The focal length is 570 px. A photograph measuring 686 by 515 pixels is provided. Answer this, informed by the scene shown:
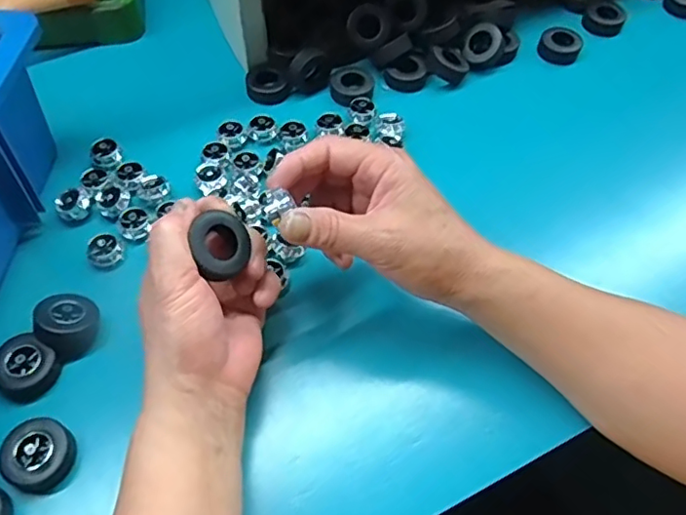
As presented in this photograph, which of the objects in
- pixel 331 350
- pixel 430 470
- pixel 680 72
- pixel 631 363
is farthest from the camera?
pixel 680 72

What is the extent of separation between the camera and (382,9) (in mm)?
492

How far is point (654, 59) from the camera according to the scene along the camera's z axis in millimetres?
617

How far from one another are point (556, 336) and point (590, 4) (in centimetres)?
41.4

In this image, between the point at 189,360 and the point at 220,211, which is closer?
the point at 189,360

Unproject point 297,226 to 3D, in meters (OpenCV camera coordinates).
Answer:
(-0.024, -0.016, 0.295)

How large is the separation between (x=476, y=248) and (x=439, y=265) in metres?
0.024

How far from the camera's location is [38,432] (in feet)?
1.025

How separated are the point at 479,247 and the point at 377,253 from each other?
59 mm

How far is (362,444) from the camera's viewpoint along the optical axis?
343mm

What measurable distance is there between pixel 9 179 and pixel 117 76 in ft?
0.748

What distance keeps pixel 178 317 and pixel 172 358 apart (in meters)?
0.020

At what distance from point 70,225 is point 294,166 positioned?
0.653 ft

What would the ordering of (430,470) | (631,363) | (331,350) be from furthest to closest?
(331,350) → (430,470) → (631,363)

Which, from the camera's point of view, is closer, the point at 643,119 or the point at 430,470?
the point at 430,470

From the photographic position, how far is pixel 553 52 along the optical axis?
52.5 centimetres

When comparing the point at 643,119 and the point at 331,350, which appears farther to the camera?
the point at 643,119

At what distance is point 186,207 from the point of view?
309 mm

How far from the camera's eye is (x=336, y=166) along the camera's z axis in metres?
0.320

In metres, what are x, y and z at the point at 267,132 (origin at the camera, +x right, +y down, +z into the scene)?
(-0.062, -0.103, 0.463)

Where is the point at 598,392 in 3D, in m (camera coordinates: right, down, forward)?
(0.139, 0.073, 0.314)

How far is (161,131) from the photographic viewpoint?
1.837 feet

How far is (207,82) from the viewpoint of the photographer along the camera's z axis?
562 mm
